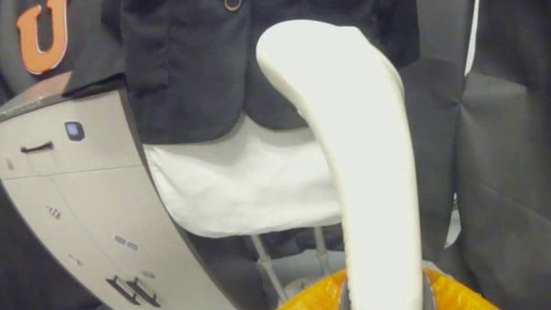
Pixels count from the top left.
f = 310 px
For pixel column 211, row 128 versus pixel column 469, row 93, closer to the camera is pixel column 211, row 128.
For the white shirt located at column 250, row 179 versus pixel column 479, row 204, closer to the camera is the white shirt located at column 250, row 179.
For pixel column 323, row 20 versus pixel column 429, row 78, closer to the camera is pixel column 323, row 20.
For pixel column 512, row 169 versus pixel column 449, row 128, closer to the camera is pixel column 512, row 169.
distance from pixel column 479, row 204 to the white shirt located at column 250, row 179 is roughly 90 centimeters
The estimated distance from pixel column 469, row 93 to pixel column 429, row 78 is 16 centimeters.
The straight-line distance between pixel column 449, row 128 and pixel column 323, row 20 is 80 centimeters.
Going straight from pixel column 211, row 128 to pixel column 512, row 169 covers 86 centimeters.
